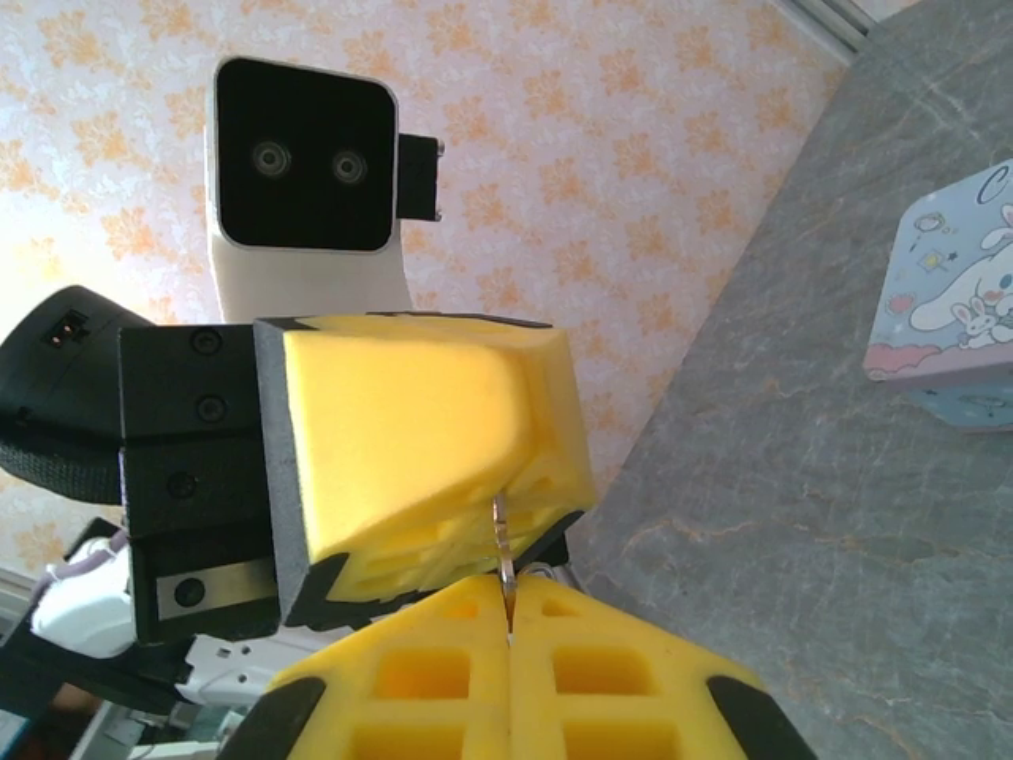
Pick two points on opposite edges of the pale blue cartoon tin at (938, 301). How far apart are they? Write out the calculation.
Actual span: about 13.3 cm
Endpoints: (938, 192), (938, 415)
Span in pixels = 415 - 192 = 223 px
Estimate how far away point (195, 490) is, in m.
0.129
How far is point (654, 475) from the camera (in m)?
0.649
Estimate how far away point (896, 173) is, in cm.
53.2
